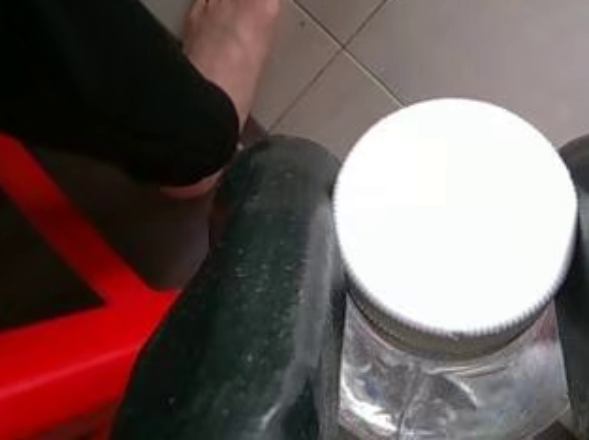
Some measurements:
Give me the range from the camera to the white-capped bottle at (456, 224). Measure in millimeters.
81 millimetres.
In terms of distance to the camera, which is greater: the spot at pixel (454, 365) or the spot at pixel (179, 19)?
The spot at pixel (179, 19).
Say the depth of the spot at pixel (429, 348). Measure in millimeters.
84 millimetres.
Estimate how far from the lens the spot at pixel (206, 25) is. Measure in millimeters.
653 millimetres.
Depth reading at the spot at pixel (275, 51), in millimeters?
687 millimetres.
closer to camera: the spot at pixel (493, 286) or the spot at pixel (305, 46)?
The spot at pixel (493, 286).
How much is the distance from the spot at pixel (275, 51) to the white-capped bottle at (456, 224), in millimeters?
626 millimetres.
